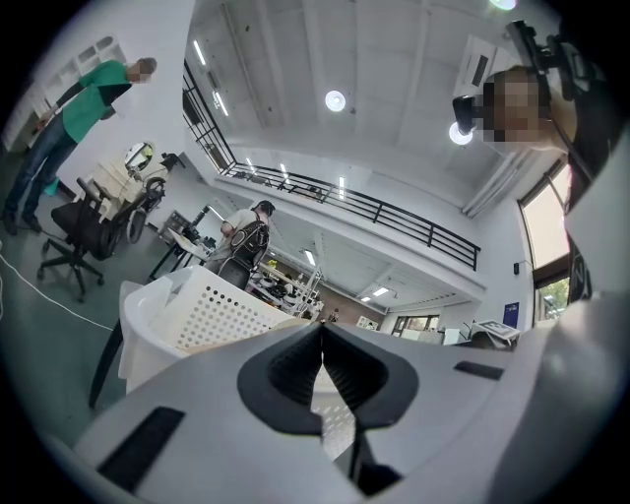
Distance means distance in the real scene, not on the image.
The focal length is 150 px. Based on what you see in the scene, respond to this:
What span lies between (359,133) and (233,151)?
454.1cm

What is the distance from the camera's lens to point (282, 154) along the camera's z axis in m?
4.26

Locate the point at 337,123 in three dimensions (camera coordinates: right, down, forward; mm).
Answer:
(559, -3323, 3140)

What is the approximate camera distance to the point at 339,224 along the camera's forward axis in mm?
2908

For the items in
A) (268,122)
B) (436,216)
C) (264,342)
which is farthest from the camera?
(268,122)

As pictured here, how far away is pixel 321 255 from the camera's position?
15.167ft

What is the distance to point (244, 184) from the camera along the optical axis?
142.31 inches

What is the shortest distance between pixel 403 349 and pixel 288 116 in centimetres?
523.4

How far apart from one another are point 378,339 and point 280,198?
3567mm

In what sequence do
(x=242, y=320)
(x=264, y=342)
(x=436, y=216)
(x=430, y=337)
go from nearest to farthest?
1. (x=264, y=342)
2. (x=242, y=320)
3. (x=430, y=337)
4. (x=436, y=216)

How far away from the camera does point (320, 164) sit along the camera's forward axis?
13.207 feet

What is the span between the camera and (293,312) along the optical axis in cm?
249.9

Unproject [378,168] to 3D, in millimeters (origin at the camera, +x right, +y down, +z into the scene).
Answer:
(1741, -2281, 3627)

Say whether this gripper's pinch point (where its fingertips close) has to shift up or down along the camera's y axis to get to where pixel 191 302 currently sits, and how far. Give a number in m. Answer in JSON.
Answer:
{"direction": "down", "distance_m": 0.048}

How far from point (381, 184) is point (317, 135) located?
2293mm

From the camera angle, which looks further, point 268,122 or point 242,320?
point 268,122

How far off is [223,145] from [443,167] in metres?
6.52

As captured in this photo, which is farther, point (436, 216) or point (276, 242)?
point (276, 242)

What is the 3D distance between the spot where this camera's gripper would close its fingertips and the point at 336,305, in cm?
642.5

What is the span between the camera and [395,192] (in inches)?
132.49

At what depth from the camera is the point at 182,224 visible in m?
3.87

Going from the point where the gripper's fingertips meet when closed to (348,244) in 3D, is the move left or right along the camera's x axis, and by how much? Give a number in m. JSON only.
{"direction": "right", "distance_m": 0.692}

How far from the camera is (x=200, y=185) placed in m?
4.03

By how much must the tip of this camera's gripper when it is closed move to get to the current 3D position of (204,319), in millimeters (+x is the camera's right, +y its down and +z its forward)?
(-232, 85, 132)

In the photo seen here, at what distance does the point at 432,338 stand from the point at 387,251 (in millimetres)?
2186

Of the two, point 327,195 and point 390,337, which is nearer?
point 390,337

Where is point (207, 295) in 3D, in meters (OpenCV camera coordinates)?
(-0.215, 0.090, 0.250)
